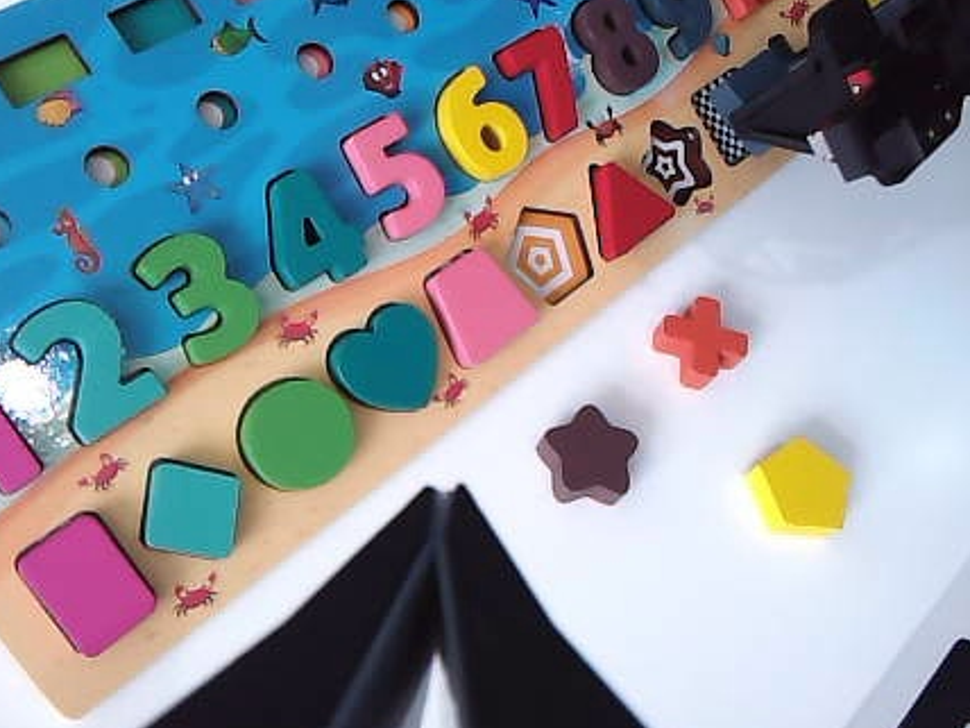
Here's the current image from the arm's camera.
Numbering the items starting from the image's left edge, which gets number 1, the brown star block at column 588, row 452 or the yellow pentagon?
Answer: the brown star block
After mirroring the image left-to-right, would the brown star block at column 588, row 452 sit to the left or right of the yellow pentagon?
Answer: right
